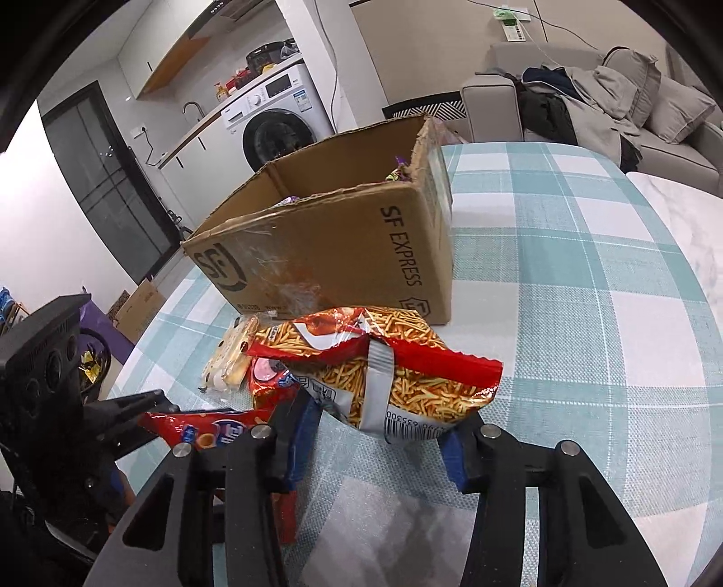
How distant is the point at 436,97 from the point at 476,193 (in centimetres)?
176.5

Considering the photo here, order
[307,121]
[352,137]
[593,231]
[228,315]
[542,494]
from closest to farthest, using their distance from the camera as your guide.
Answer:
[542,494] → [593,231] → [352,137] → [228,315] → [307,121]

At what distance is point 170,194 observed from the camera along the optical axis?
2.286 metres

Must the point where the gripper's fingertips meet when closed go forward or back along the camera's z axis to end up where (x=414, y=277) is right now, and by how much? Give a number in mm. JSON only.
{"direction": "forward", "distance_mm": 52}

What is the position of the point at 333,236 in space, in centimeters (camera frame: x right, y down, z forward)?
(-2.6, -4.7, 17.0)

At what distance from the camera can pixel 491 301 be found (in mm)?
218

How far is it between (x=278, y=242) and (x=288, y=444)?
0.495 feet

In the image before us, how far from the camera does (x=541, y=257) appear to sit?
0.231 m

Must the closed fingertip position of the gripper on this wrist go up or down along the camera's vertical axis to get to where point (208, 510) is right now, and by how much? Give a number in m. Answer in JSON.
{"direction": "down", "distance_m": 0.024}

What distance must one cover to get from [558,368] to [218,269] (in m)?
0.307

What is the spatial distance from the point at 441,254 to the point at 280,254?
4.63 inches

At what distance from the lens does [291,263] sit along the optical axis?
0.661 ft

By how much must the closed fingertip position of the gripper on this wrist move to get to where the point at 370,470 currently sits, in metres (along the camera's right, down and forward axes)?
(-0.004, 0.068, 0.031)

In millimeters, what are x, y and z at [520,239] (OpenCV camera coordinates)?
(154, -76, 256)

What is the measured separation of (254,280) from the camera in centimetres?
23.7

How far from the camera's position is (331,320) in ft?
0.308

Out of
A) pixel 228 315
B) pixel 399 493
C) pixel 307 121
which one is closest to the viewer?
pixel 399 493

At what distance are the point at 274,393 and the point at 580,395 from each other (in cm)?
21.9

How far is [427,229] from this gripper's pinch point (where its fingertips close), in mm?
91

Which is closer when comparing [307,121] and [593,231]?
[593,231]

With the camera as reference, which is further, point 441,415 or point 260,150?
point 260,150

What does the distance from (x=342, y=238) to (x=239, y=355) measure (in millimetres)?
152

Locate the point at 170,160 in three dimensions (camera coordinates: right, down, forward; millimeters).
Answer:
(-2079, -1537, 1936)

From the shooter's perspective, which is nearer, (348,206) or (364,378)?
(364,378)

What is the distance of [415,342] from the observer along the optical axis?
3.38 inches

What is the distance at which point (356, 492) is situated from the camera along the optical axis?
0.498ft

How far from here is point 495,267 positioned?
9.50 inches
